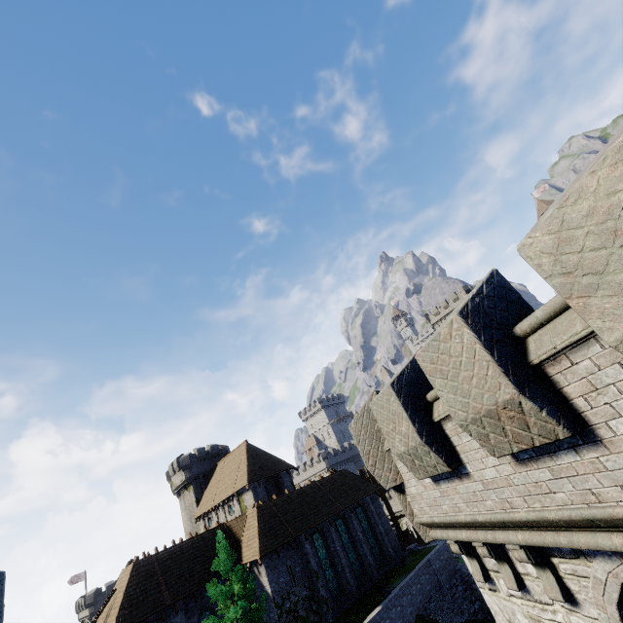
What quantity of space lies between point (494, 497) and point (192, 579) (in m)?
26.6

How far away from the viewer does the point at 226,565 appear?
1838 centimetres

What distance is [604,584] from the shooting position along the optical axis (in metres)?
4.16

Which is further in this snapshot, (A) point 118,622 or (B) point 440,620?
(B) point 440,620

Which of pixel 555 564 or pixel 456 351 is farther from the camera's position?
pixel 555 564

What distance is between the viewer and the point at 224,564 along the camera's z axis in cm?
1828

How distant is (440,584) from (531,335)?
3240 centimetres

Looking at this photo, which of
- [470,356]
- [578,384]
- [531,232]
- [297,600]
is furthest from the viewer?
[297,600]

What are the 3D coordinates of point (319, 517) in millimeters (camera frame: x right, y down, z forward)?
(740, 18424, 27875)

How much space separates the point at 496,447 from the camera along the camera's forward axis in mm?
4324

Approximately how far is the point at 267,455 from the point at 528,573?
127 ft

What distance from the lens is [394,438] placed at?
6.55m

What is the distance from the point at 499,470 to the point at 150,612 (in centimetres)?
2636

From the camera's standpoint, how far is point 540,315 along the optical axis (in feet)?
12.0

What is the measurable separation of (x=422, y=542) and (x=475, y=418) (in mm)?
41498

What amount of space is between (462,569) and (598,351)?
3488 centimetres

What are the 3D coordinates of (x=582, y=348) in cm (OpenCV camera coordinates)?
(290, 40, 333)

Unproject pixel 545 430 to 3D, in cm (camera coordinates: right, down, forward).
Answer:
(270, 138, 360)

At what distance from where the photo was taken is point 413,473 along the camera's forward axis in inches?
259

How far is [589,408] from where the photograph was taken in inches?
134

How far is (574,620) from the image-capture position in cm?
481

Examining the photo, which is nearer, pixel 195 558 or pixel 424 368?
pixel 424 368

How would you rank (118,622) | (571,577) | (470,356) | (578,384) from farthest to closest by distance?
(118,622) → (571,577) → (470,356) → (578,384)
